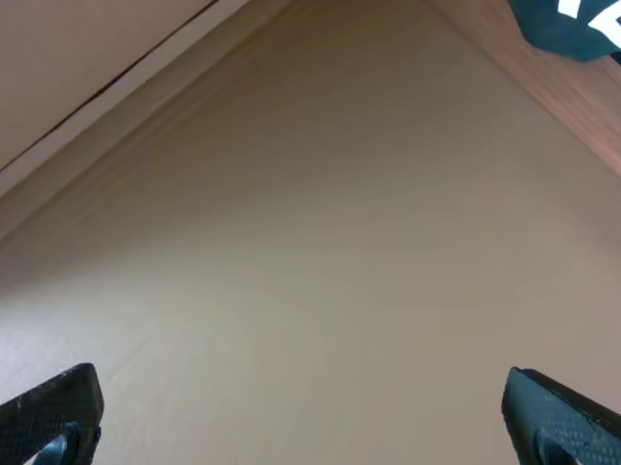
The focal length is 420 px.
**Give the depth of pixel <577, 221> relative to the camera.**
Around 52.3 cm

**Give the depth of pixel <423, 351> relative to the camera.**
Around 46.9 cm

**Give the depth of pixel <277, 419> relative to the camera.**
Around 43.8 cm

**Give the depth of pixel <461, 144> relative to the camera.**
Around 52.0 cm

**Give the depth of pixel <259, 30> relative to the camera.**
Around 51.5 cm

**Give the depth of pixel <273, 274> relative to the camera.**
Around 46.4 cm

